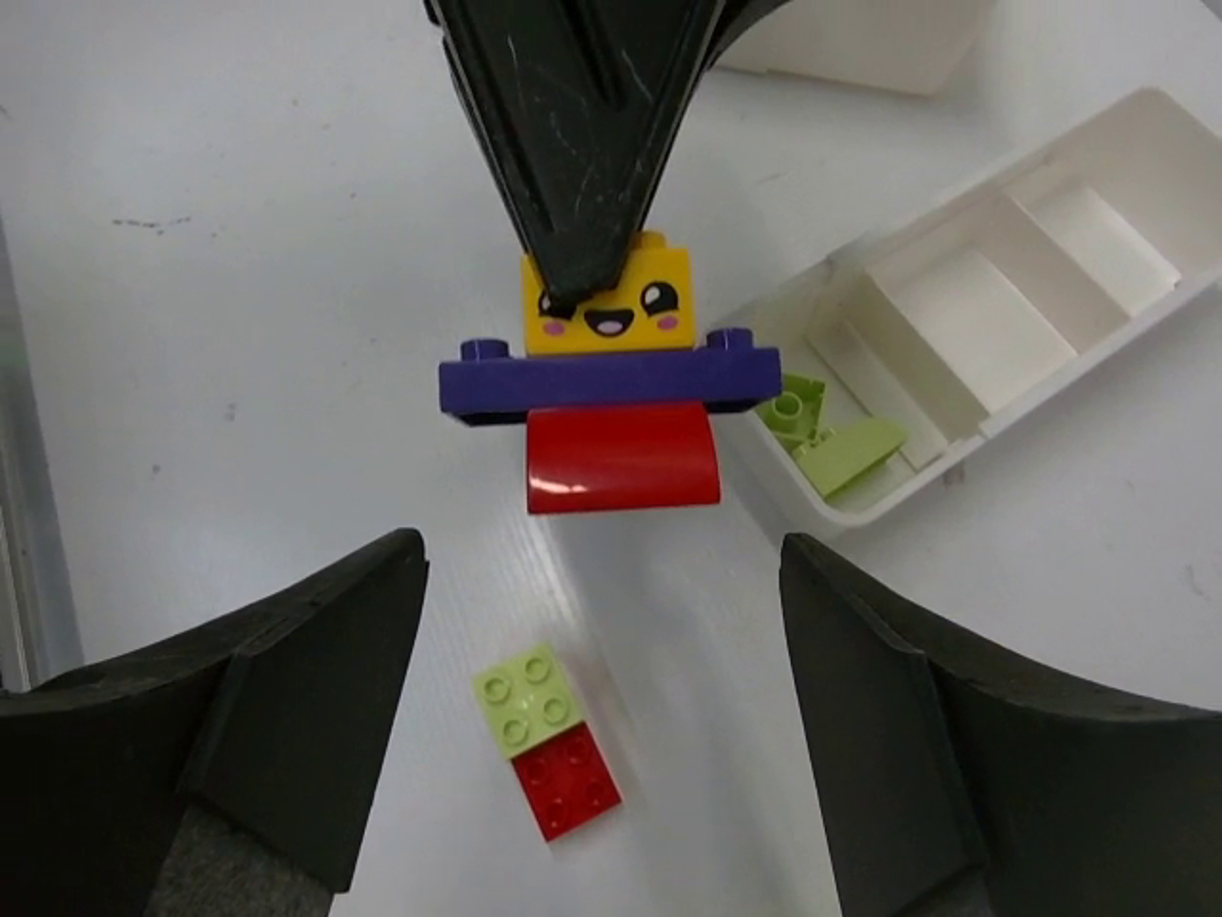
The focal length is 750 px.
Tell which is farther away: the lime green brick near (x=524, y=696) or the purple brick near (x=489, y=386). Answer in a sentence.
Ranking the lime green brick near (x=524, y=696) and the purple brick near (x=489, y=386) by depth, the farther comes out as the lime green brick.
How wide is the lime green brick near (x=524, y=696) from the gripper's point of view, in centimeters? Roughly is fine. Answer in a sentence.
The lime green brick near (x=524, y=696) has a width of 3 cm.
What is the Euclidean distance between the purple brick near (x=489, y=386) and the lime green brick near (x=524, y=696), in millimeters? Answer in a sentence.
A string stretched from the purple brick near (x=489, y=386) to the lime green brick near (x=524, y=696) would measure 169 mm.
